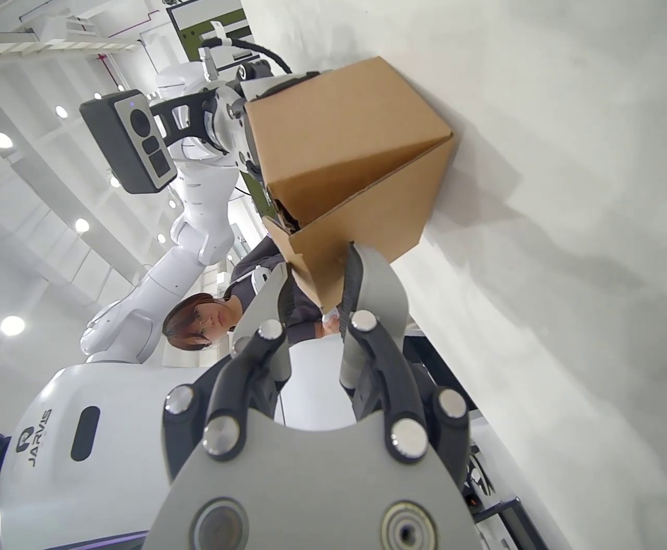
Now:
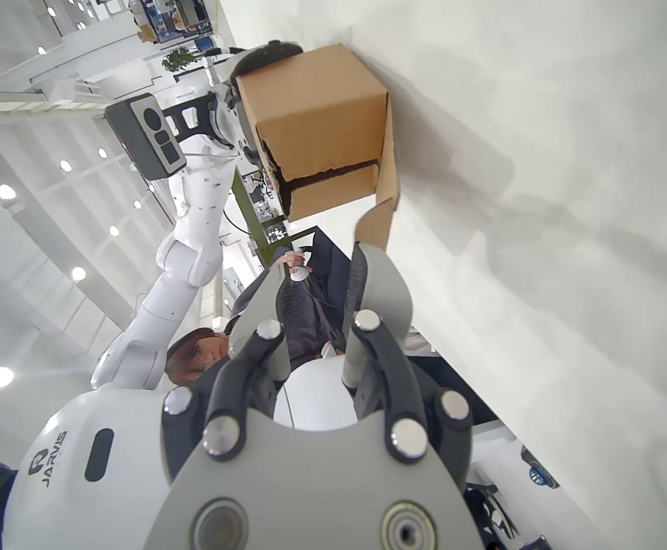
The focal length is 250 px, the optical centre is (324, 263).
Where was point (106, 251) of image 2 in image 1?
[108, 203]
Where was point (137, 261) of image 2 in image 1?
[140, 214]
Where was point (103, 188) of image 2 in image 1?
hidden
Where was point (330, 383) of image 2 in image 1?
[325, 368]
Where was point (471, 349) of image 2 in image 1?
[491, 377]
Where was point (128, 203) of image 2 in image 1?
hidden
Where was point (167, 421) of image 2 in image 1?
on the gripper
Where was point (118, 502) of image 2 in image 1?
[105, 482]
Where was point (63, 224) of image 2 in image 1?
[62, 174]
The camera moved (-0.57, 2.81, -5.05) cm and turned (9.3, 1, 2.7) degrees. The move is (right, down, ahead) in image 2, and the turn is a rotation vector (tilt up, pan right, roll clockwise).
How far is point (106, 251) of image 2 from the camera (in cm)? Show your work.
Match in image 1: (108, 203)
Lens distortion: too large to triangulate
Estimated depth ~ 514.6 cm
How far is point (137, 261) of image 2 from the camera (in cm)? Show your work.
Match in image 1: (140, 214)
Lens distortion: small
Without the rotation = (140, 214) rotated by (-9.3, -1, -2.7) degrees = (135, 264)
Disparity in y = 264 - 261 = 3 px, too small to triangulate
Estimated depth ~ 600.6 cm
